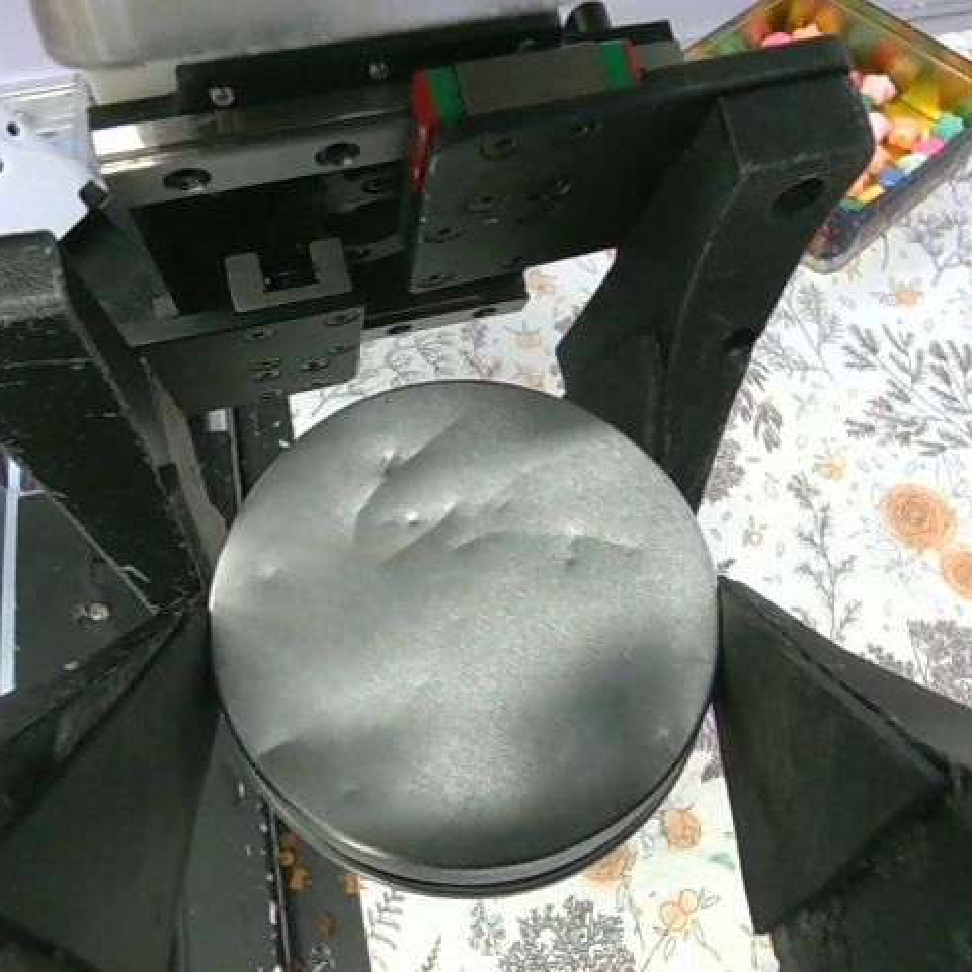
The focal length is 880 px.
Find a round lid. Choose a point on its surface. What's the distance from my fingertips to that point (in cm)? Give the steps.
Where the fingertips would meet: pixel (461, 604), depth ≈ 14.9 cm
Round lid: pixel (466, 602), depth ≈ 13.8 cm
Forward = object depth − fingertip depth = 13.8 − 14.9 = -1.1 cm
Right of the fingertips ≈ 0.1 cm
Down from the fingertips ≈ -0.2 cm
Distance = √(forward² + right² + down²) = √((-1.1)² + 0.1² + (-0.2)²) = 1.1 cm
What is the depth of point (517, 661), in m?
0.134
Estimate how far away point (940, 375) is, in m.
0.528
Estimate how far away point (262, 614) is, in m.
0.136
